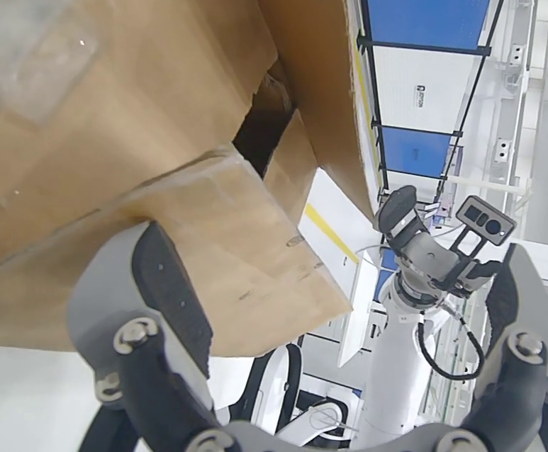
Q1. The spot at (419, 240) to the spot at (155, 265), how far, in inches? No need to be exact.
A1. 12

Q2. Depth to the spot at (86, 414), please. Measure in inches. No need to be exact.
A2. 16

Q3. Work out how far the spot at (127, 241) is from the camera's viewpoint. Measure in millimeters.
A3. 107

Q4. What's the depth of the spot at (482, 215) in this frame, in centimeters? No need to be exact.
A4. 37

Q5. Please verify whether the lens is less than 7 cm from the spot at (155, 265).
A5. No.

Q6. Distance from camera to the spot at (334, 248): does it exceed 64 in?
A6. Yes.

